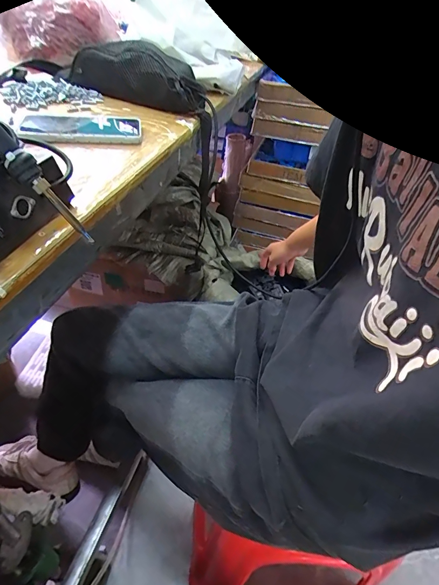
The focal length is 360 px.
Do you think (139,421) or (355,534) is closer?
(355,534)

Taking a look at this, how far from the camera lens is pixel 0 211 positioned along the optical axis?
0.289m

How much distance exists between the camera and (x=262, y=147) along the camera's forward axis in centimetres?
123.7

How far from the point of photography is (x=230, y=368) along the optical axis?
0.508 meters

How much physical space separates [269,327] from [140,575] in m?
0.700

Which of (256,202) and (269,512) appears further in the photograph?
(256,202)

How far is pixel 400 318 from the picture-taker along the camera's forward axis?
0.809 ft

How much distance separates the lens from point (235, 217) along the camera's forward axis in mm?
1284

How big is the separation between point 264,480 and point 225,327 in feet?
0.684

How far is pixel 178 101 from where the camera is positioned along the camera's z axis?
1.974 feet

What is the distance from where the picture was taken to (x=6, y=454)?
0.783 meters

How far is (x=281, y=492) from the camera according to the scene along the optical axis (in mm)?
368

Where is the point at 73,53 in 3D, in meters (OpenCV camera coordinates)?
(-0.320, -0.524, 0.778)

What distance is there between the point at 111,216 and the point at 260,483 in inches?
13.59

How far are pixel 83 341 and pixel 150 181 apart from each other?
27.7cm

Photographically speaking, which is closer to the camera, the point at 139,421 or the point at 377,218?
the point at 377,218

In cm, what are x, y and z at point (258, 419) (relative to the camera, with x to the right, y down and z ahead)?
(4.5, 14.7, 41.1)

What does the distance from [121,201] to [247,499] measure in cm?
37.6

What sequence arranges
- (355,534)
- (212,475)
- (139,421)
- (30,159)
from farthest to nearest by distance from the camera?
(139,421) > (212,475) > (355,534) > (30,159)

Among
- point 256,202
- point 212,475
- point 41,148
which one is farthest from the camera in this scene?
point 256,202

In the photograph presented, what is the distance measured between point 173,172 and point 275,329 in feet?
0.969

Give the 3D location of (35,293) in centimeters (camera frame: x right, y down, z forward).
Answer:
(-16.4, 0.1, 31.8)

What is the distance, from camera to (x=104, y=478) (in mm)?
923
